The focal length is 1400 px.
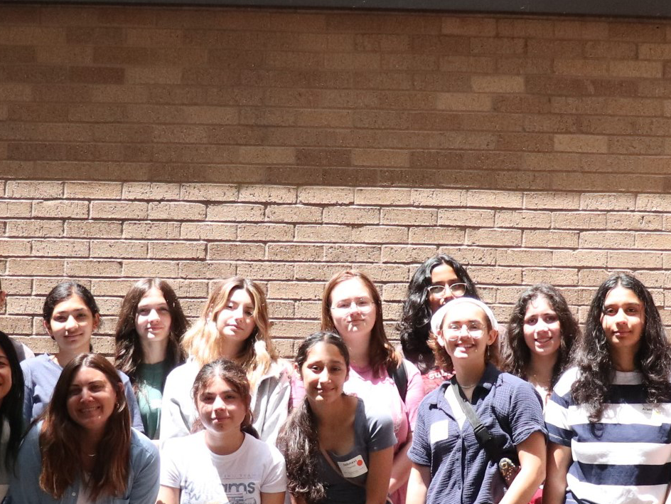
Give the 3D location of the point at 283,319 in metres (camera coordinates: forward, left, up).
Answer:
(6.32, 0.23, -0.30)

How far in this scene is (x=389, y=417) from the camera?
5.23m

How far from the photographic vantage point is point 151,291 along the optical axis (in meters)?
5.65

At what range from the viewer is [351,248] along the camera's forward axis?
6.40 meters

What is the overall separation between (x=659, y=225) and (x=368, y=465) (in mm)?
2123

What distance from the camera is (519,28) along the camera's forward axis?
6577mm

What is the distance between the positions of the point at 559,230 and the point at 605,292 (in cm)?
116

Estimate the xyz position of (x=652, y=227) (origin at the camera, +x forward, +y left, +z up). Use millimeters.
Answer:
(6550, -1445, 109)

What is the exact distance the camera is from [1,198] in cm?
626

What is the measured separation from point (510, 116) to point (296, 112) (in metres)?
0.98

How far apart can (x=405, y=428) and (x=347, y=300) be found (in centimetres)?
56

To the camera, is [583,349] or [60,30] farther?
[60,30]

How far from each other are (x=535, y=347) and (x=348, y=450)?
36.5 inches

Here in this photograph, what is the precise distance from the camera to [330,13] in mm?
6486

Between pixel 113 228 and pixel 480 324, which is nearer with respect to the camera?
pixel 480 324

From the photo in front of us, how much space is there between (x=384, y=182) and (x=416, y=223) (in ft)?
0.77

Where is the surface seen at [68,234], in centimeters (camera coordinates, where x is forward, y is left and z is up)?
(627, 120, 8)

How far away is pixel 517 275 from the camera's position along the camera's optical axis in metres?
6.45

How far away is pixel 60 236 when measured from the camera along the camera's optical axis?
20.5 feet

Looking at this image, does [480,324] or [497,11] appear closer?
[480,324]

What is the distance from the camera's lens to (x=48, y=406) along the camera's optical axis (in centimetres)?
490
